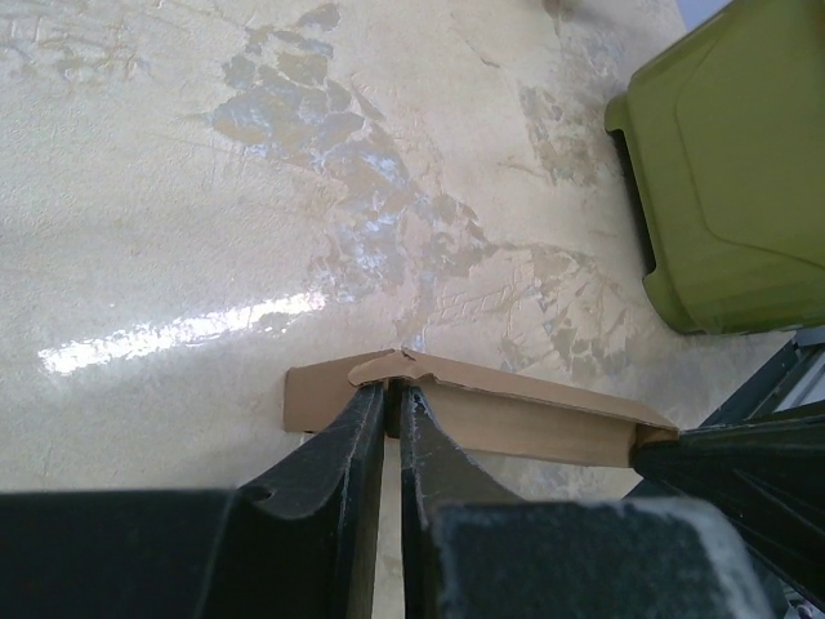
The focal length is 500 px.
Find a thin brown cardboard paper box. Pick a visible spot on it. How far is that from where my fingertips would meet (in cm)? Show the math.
Where the fingertips would meet: pixel (392, 396), depth ≈ 14.8 cm
Thin brown cardboard paper box: pixel (494, 412), depth ≈ 17.6 cm
Ahead = object depth − fingertip depth = 17.6 − 14.8 = 2.8 cm
Right of the fingertips ≈ 3.4 cm
Down from the fingertips ≈ 1.0 cm
Straight-line distance = √(ahead² + right² + down²) = √(2.8² + 3.4² + 1.0²) = 4.5 cm
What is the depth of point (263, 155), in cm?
23.3
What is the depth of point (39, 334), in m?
0.168
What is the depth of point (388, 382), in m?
0.145
